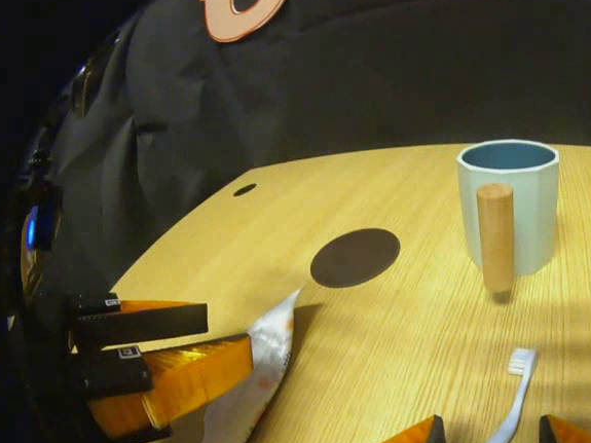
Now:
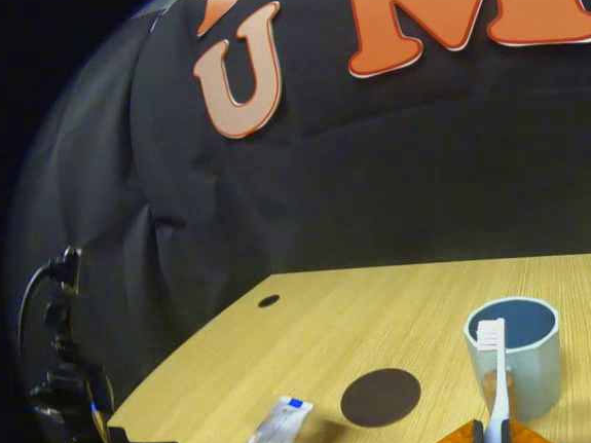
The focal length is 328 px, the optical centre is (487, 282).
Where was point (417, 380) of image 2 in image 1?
[397, 238]
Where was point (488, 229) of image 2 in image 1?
[480, 112]
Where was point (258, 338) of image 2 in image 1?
[230, 224]
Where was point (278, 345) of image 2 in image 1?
[251, 225]
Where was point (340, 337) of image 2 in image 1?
[317, 209]
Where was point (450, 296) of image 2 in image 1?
[437, 170]
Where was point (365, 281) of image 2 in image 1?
[346, 163]
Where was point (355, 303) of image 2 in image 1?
[335, 181]
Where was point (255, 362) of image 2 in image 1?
[226, 243]
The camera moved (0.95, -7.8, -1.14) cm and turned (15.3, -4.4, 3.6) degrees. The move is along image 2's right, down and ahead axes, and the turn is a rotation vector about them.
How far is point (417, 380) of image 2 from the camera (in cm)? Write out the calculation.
Same point in image 1: (397, 238)
Lens distortion: too large to triangulate
Estimated depth ≈ 33.4 cm
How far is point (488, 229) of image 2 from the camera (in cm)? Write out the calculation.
Same point in image 1: (480, 112)
Lens distortion: too large to triangulate
Estimated depth ≈ 54.2 cm
